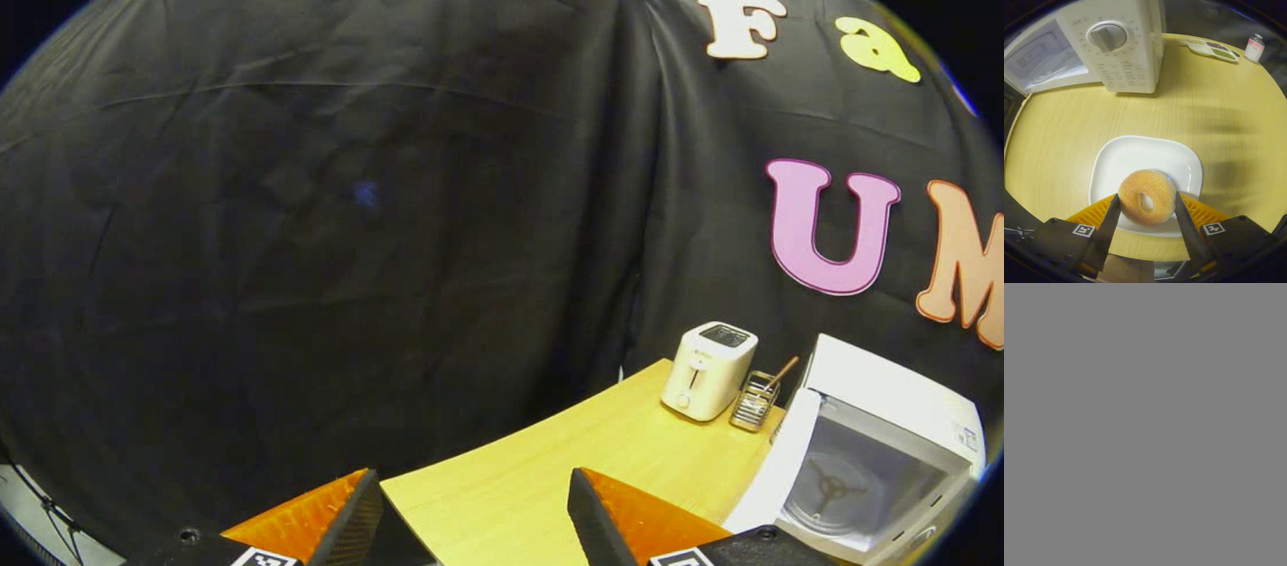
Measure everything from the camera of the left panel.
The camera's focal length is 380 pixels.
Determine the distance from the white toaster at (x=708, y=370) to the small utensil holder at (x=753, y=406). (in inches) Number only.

5.7

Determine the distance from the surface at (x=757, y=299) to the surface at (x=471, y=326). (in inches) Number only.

25.4

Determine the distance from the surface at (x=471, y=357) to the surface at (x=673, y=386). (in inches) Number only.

15.0

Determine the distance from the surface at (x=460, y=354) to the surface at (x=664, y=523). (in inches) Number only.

21.7

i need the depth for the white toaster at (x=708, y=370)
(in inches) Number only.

21.9

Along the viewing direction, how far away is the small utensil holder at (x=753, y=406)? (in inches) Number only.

21.4

